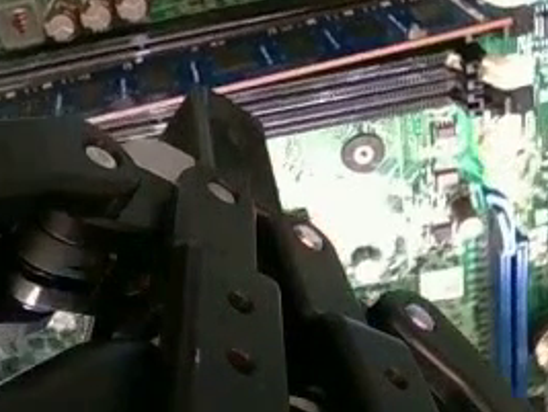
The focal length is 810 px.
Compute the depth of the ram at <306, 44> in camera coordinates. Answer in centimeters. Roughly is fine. 18 cm
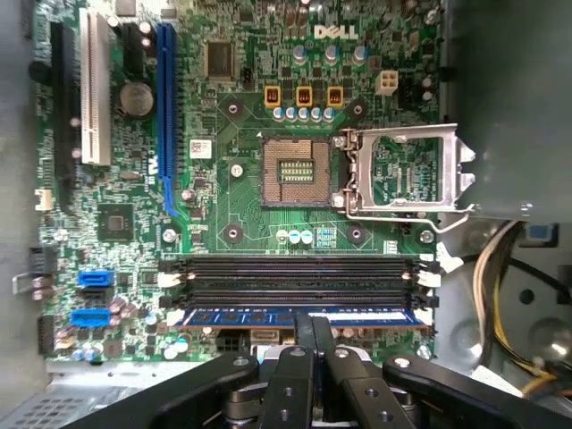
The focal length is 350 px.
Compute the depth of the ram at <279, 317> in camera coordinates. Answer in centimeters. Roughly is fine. 20 cm
